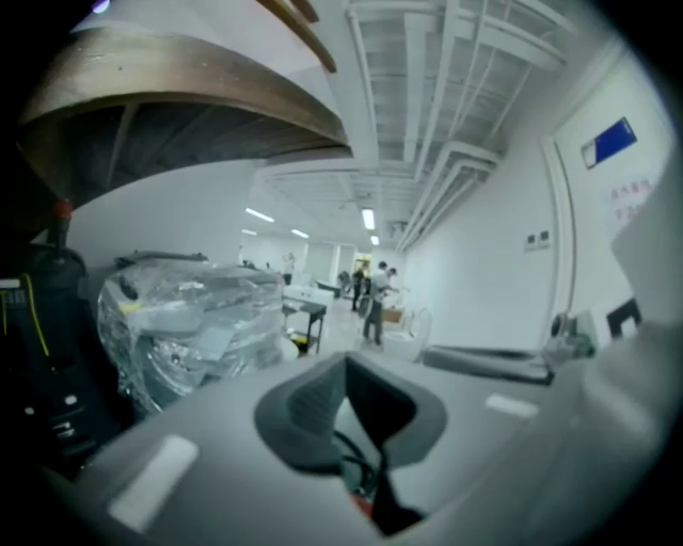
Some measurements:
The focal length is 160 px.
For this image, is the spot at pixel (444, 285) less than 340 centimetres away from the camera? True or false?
true

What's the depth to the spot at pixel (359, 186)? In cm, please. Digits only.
252.2

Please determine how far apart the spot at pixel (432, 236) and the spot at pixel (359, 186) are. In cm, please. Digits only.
166.2

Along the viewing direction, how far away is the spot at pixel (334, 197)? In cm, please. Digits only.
297.0

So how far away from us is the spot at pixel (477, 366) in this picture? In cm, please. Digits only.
7.5

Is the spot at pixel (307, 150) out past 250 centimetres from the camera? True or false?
false

